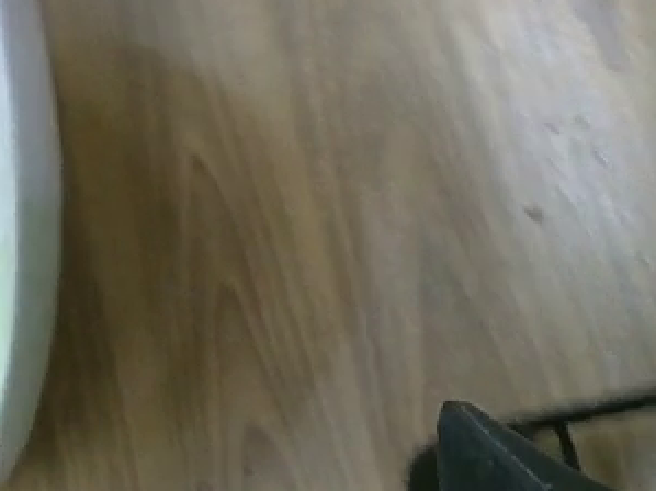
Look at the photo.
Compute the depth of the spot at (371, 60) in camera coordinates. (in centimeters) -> Around 27.6 cm.
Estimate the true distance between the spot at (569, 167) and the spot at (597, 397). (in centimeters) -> Close to 6.5 cm.
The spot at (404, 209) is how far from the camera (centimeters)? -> That's 26.4 cm.
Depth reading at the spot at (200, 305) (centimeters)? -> About 27.7 cm from the camera.
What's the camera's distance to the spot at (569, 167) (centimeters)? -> Looks like 25.3 cm.
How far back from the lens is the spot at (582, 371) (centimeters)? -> It's about 24.2 cm away.
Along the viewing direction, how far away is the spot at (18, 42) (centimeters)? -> Its depth is about 18.1 cm.
